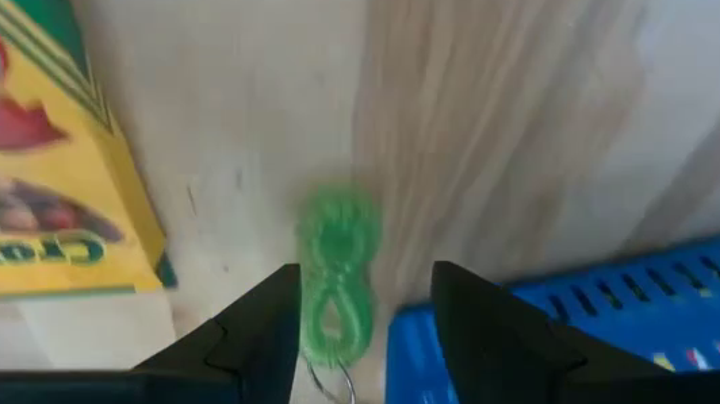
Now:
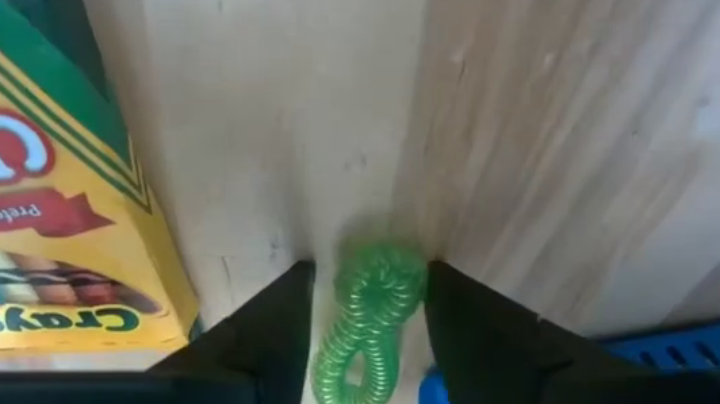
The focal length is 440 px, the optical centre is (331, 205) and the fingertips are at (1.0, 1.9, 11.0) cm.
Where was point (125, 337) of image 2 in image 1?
[91, 271]
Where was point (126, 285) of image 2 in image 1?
[89, 209]
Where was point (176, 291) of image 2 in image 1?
[142, 219]
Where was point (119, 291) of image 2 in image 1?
[82, 215]
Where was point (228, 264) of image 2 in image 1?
[193, 195]
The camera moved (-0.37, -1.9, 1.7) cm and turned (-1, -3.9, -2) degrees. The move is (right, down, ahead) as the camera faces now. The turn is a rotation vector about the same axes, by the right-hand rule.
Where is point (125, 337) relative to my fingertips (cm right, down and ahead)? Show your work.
Match in image 1: (91, 271)
Lens distortion: small
Corrected for the turn = (91, 271) rotated by (1, 3.9, 2) degrees = (127, 253)
Parallax in y = 253 - 337 = -84 px
Pixels from centre = 253 - 205 = 48 px
Depth = (focal length * move down - pixels from centre * move ahead) / parallax = (440 * (-1.9) - 48 * 1.7) / (-84) = (-836 - 81.6) / (-84) = -917.6 / (-84) = 10.9 cm
Right of the camera = (x - centre x) * depth / focal length = (125 - 331) * 10.9 / 440 = -5.1 cm
Down from the camera = (y - centre y) * depth / focal length = (337 - 205) * 10.9 / 440 = 3.3 cm
Offset = (right, down, depth) - fingertips = (-5.1, 3.3, 10.9) - (1.0, 1.9, 11.0) = (-6.1, 1.4, -0.1) cm
Would closing now pinch that exact spot? no
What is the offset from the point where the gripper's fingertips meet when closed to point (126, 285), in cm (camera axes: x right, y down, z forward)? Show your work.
Match in image 1: (89, 209)
Lens distortion: small
Corrected for the turn = (89, 209) rotated by (1, 3.9, 2) degrees = (127, 194)
Parallax in y = 194 - 285 = -91 px
Pixels from centre = 194 - 205 = -11 px
Depth = (focal length * move down - pixels from centre * move ahead) / parallax = (440 * (-1.9) - (-11) * 1.7) / (-91) = (-836 - (-18.7)) / (-91) = -817.3 / (-91) = 9.0 cm
Right of the camera = (x - centre x) * depth / focal length = (126 - 331) * 9.0 / 440 = -4.2 cm
Down from the camera = (y - centre y) * depth / focal length = (285 - 205) * 9.0 / 440 = 1.6 cm
Offset = (right, down, depth) - fingertips = (-4.2, 1.6, 9.0) - (1.0, 1.9, 11.0) = (-5.2, -0.3, -2.0) cm
Would closing now pinch that exact spot? no
